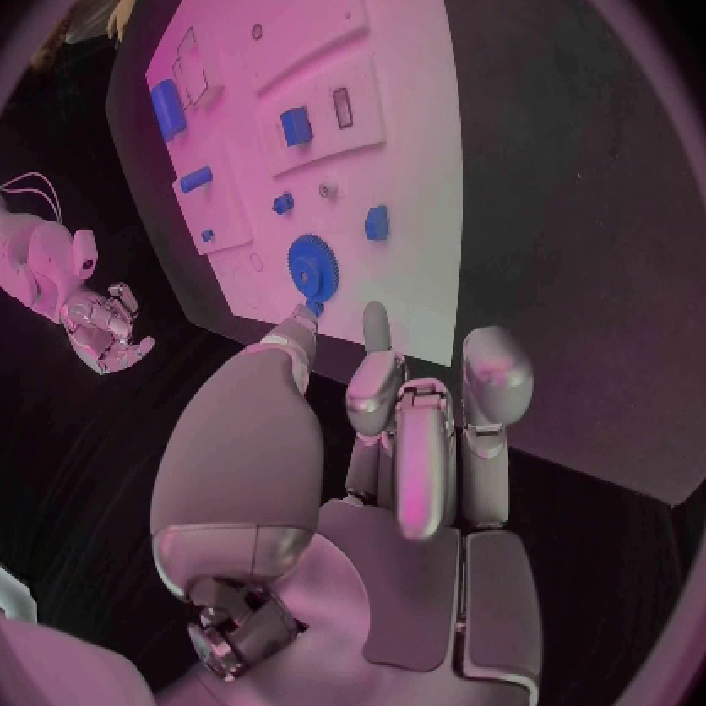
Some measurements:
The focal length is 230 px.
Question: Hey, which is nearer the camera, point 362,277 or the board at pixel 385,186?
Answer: board at pixel 385,186

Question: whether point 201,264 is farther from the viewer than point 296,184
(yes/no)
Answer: yes

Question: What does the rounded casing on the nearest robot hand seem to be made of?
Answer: Smooth plastic or metal

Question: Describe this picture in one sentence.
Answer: A robot hand reaches toward a pale board holding several blue parts on a dark table, with a second robot hand off to the left.

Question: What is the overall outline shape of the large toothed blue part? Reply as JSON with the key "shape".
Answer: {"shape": "round"}

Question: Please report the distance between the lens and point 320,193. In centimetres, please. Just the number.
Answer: 17.1

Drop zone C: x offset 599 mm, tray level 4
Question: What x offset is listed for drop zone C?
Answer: 599 mm

